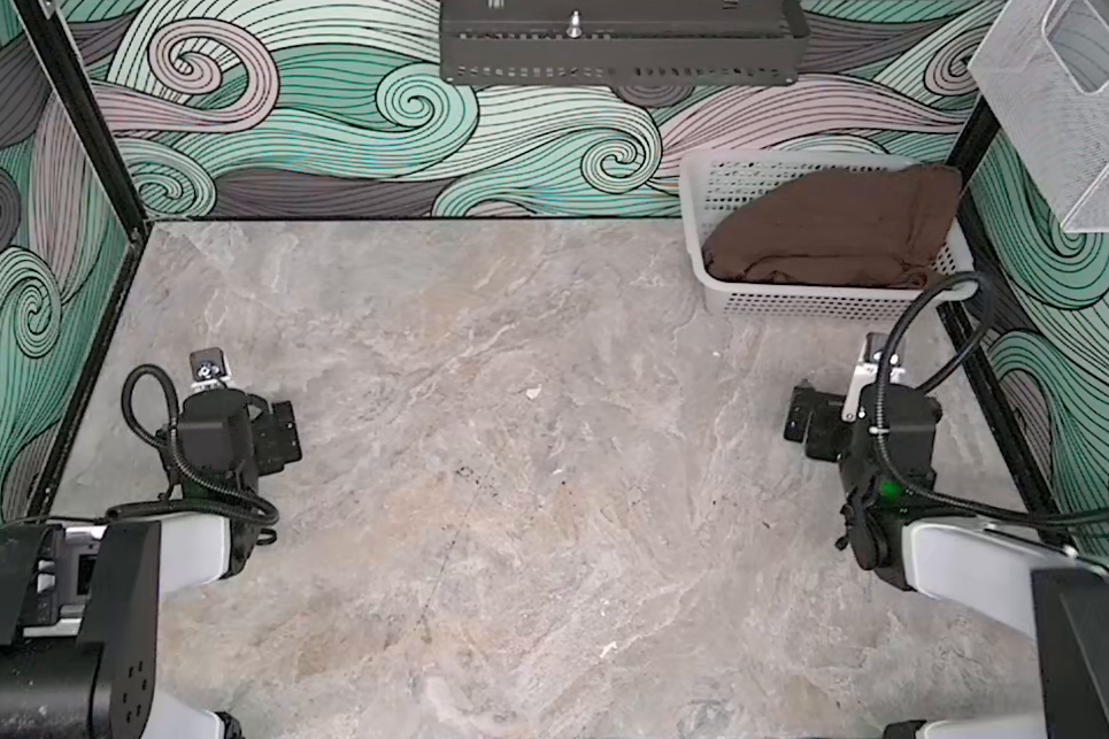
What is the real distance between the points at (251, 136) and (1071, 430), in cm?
111.1
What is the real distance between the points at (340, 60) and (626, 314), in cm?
51.1
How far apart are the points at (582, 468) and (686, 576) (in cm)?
16.6
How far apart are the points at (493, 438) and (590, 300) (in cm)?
25.9
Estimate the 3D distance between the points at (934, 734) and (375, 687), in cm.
49.4
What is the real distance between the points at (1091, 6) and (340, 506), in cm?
100.2
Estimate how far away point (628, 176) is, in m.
1.247
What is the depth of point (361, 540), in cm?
92.5
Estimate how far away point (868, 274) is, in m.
1.092
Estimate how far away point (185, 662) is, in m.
0.838
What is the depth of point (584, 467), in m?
0.987
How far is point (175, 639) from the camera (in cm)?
85.7
